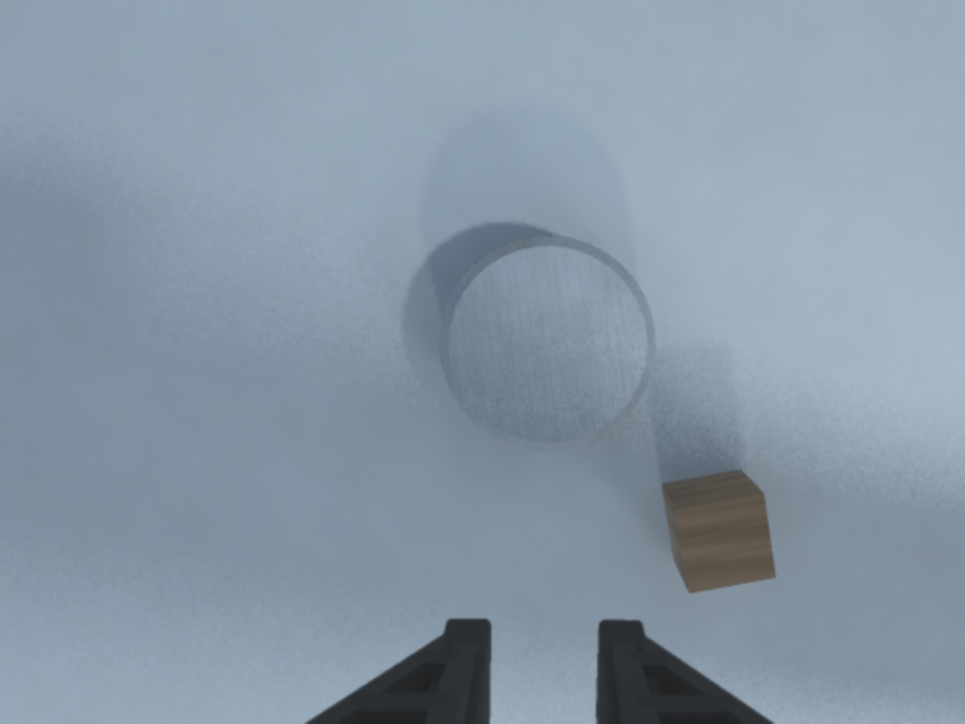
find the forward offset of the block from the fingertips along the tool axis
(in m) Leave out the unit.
0.203
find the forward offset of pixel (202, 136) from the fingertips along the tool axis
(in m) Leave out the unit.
0.244
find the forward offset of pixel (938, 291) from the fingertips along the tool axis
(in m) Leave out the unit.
0.247
